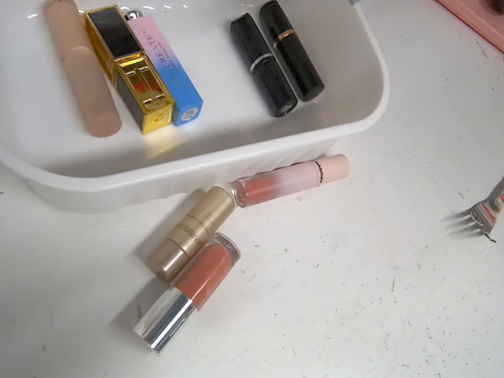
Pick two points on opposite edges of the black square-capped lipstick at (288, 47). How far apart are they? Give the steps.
Actual span ~ 8.2 cm
Opposite edges: (263, 5), (317, 96)
Span in pixels = sqrt((317 - 263)**2 + (96 - 5)**2) = 106 px
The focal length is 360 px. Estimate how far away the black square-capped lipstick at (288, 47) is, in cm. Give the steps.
Distance from the camera = focal length * actual span / span in pixels = 360 * 8.2 / 106 = 27.8 cm
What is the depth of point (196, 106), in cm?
24.5
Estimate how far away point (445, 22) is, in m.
0.402
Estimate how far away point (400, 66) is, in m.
0.357
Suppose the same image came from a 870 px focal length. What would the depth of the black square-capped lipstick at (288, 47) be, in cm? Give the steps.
Distance from the camera = focal length * actual span / span in pixels = 870 * 8.2 / 106 = 67.3 cm
